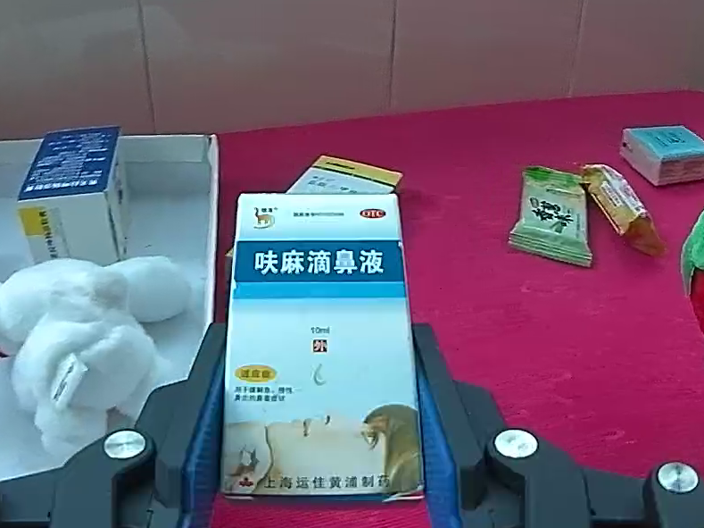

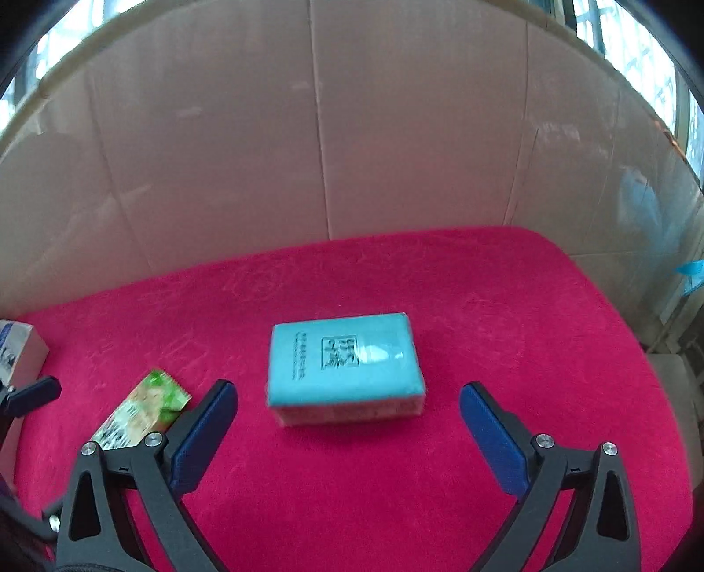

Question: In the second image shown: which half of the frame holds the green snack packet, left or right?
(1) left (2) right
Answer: 1

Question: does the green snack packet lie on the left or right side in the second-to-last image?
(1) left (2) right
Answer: 2

